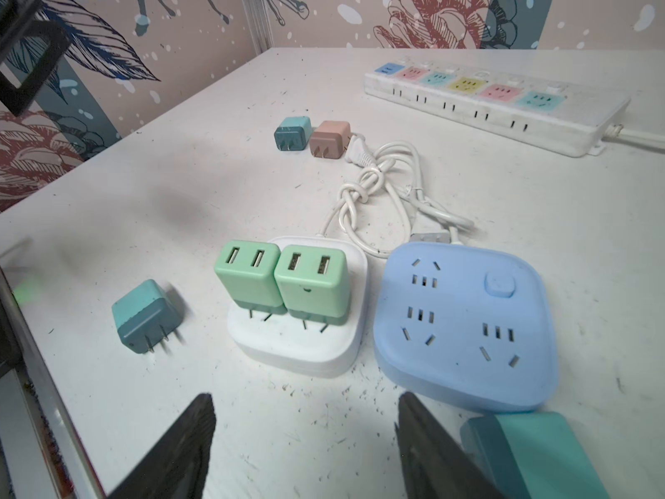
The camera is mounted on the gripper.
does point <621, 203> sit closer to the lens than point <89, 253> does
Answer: Yes.
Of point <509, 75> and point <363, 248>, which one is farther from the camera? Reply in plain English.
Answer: It's point <509, 75>.
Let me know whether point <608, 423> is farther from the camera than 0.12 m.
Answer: Yes.
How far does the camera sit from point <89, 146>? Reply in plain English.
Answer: Approximately 0.531 m.
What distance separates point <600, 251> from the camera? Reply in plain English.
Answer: Somewhere near 0.234 m.
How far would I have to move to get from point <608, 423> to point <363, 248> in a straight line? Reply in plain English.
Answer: Around 0.175 m.
